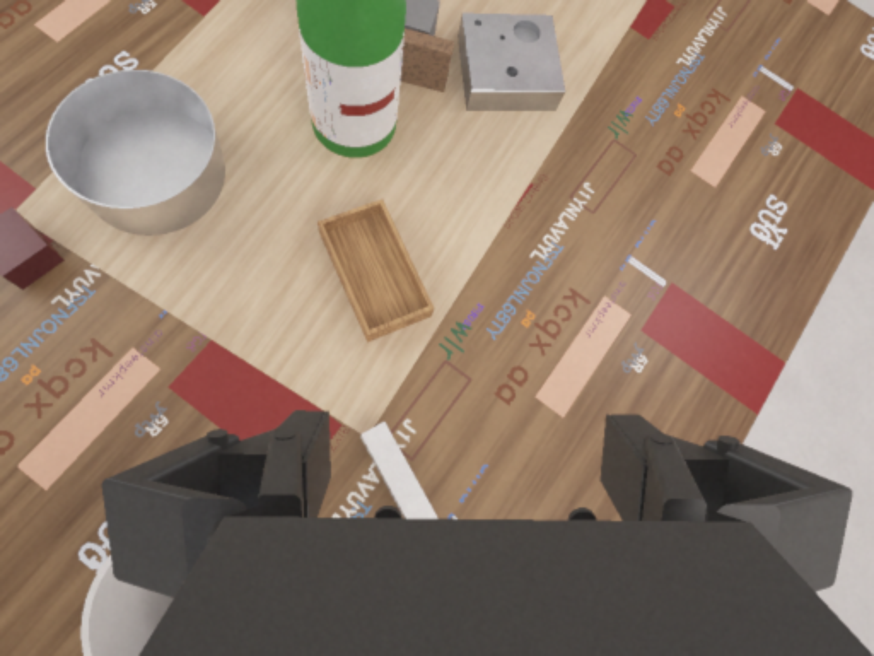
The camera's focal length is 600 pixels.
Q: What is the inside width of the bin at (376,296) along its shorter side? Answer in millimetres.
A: 43
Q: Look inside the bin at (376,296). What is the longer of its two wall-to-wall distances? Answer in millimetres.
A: 82
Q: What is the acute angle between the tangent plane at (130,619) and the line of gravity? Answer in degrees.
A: 8
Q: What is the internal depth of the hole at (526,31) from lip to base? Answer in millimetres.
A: 7
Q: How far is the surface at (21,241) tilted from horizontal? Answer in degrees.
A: 0
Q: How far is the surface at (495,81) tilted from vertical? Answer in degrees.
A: 89
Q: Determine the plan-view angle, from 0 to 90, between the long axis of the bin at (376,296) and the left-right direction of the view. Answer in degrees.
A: 65
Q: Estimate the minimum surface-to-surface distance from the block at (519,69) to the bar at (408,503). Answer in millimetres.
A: 255
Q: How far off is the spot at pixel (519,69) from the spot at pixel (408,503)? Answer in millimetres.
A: 330
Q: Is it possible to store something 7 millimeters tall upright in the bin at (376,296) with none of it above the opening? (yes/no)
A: Yes
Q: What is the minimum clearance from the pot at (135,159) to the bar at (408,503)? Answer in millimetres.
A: 190
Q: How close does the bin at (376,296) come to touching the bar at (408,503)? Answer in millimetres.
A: 58
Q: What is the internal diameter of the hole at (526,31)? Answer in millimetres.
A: 22
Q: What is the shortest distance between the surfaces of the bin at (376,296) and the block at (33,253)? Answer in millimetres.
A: 169
